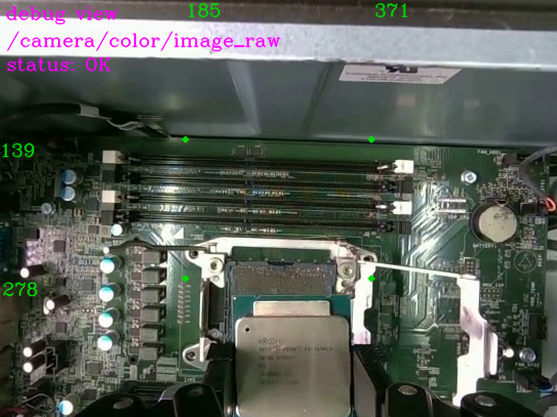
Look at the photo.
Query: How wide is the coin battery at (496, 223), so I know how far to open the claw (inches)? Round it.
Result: 1
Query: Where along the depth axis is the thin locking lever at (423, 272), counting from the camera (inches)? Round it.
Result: 9
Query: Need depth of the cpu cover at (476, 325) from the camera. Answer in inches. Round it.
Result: 7
